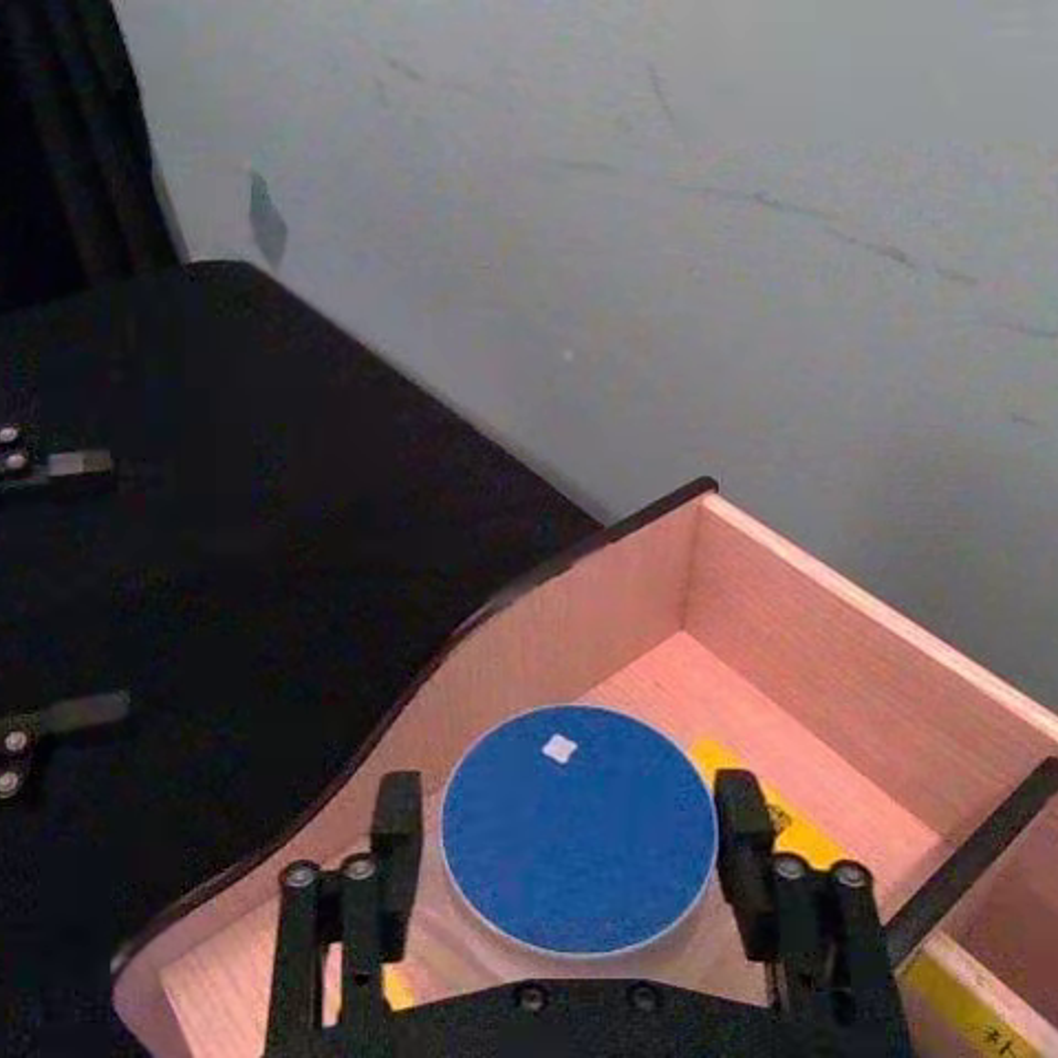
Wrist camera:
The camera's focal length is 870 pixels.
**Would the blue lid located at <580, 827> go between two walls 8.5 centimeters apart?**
yes

